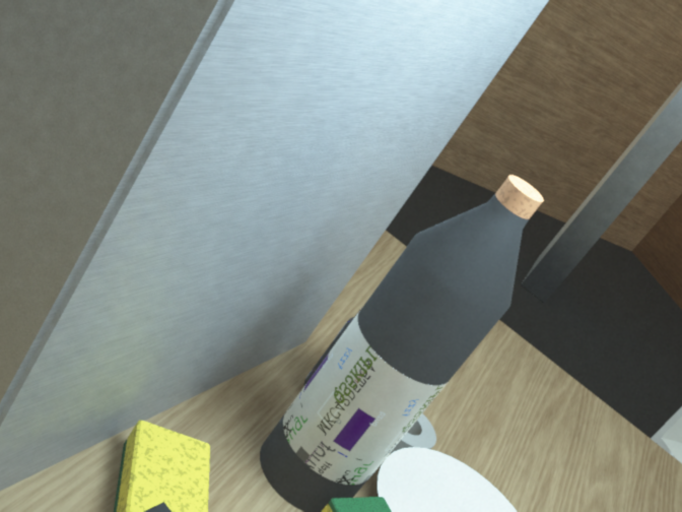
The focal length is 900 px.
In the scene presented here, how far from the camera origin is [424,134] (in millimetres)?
755

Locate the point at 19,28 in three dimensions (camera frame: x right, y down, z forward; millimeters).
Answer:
(-162, -114, 460)

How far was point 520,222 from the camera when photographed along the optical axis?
25.03 inches

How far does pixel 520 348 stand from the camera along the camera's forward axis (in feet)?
3.984

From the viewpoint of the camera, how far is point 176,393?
725 mm

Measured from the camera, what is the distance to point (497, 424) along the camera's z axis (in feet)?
3.337

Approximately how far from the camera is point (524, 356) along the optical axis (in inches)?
47.38

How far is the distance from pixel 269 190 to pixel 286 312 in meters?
0.239

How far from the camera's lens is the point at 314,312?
0.876 metres

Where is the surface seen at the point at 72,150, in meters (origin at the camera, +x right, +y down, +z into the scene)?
(-0.134, -0.053, 0.457)

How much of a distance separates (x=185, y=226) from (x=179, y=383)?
224 mm

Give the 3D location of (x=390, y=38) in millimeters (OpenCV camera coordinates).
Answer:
(31, -136, 564)

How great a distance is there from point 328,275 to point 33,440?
0.326m

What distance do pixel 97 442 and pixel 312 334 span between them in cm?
32.5

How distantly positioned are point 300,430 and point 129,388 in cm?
14.5

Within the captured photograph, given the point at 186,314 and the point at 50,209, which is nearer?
the point at 50,209

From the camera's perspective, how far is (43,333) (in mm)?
494

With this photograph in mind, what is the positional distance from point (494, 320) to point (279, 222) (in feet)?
0.562

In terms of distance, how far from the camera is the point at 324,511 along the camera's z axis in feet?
2.297
